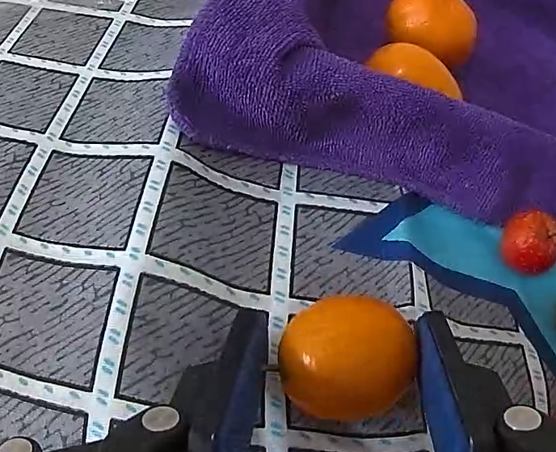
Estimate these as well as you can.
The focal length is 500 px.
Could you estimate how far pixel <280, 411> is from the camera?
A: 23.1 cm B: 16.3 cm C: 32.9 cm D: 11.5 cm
D
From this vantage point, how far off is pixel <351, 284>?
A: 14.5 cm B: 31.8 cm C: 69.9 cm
A
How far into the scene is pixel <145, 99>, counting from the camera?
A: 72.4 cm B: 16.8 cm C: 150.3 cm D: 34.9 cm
B
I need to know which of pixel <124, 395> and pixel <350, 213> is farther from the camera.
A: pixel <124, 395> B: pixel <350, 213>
B
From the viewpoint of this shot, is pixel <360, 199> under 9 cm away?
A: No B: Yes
A
